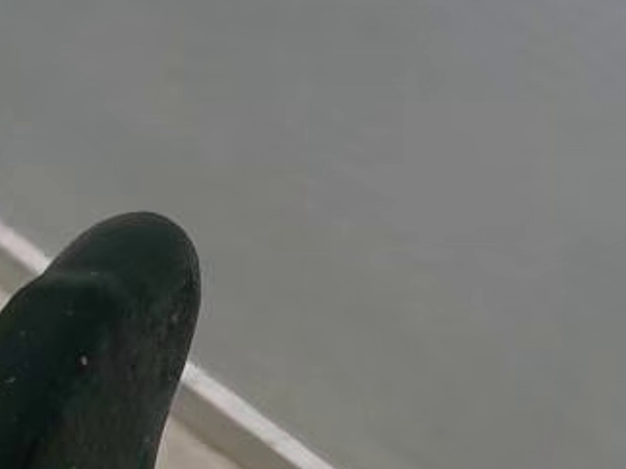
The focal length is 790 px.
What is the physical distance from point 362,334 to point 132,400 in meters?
0.48

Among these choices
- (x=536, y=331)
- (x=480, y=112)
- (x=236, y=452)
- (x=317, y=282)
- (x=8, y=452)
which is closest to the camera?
(x=8, y=452)

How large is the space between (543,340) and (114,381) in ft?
1.34

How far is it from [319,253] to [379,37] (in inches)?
7.01

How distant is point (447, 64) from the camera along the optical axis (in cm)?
37.6

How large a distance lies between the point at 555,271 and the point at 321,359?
0.25 m

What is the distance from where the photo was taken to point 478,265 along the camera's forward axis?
445 millimetres

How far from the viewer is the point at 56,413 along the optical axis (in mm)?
65

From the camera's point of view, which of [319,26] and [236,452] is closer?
[319,26]

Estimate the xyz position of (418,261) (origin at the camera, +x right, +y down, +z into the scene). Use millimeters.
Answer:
(64, 16, 474)

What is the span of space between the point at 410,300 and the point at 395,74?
6.42 inches

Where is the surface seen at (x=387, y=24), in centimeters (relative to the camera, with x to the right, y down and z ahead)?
(3.7, -10.4, 38.2)

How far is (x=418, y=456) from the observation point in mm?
625

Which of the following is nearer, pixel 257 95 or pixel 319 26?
pixel 319 26

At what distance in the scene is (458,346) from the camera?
502mm

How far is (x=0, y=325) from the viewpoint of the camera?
2.90 inches

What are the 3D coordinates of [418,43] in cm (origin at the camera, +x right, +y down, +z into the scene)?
(5.2, -9.3, 37.8)

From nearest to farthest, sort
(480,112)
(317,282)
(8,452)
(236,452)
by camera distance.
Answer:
(8,452) → (480,112) → (317,282) → (236,452)

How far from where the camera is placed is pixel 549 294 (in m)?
0.43

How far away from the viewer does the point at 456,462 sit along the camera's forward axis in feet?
1.95

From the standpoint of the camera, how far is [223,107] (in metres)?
0.49

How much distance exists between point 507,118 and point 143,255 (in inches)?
12.29
